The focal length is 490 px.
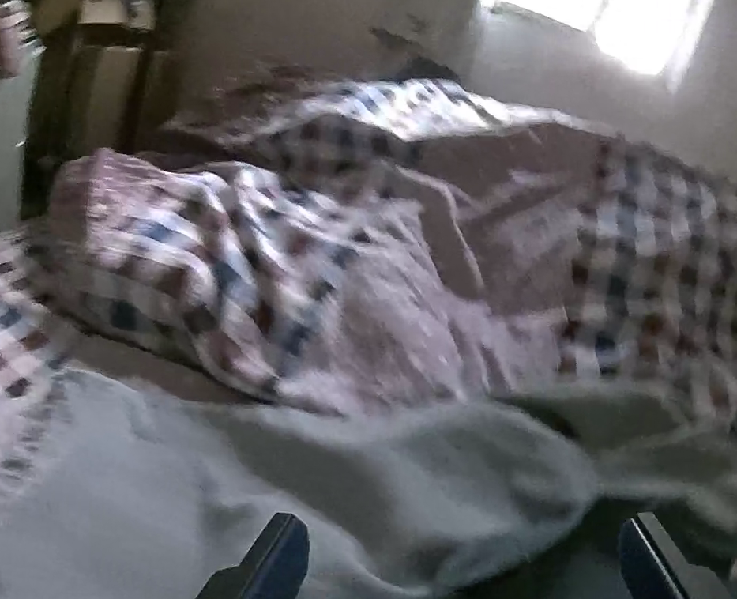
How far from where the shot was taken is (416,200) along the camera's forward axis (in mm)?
530

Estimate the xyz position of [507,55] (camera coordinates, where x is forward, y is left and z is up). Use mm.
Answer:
(916, -264, 531)

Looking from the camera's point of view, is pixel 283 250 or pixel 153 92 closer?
pixel 283 250

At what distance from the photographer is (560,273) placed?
1.604 ft

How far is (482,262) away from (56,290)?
44.8 centimetres

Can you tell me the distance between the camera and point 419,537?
0.225 meters

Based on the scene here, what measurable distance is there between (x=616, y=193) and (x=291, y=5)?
0.884m

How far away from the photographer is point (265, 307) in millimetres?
393

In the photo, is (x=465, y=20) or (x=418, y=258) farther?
(x=465, y=20)

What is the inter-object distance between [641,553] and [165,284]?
38.5cm

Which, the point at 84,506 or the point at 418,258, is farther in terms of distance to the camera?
the point at 418,258

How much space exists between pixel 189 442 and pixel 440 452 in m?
0.175

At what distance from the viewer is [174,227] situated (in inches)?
17.17

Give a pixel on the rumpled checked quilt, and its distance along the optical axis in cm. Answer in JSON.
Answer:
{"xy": [667, 270], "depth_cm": 48.6}

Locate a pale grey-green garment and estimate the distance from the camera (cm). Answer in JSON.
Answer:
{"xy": [389, 467], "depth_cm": 25.9}

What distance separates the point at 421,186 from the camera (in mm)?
535

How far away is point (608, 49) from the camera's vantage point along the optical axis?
0.921 m

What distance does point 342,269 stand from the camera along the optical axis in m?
0.426

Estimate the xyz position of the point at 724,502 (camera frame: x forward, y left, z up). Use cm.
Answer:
(29.7, -29.3, -16.0)
